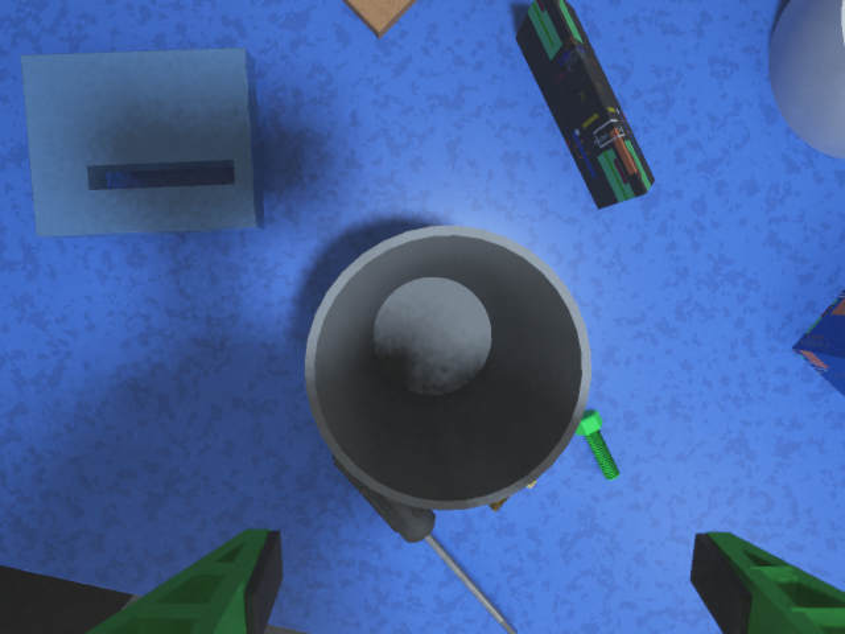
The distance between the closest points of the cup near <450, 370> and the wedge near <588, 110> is 6.2 cm.
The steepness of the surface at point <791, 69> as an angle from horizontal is 83 deg.
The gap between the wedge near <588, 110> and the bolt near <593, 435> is 9.8 cm.
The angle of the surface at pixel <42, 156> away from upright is 90 deg.
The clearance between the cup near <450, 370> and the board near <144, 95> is 6.1 cm.
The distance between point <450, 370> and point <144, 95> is 18.7 cm.
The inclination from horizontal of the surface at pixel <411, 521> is 7 deg.
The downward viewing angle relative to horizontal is 86 deg.
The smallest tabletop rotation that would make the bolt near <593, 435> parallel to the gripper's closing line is 63 deg.
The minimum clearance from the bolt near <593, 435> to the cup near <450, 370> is 4.7 cm.
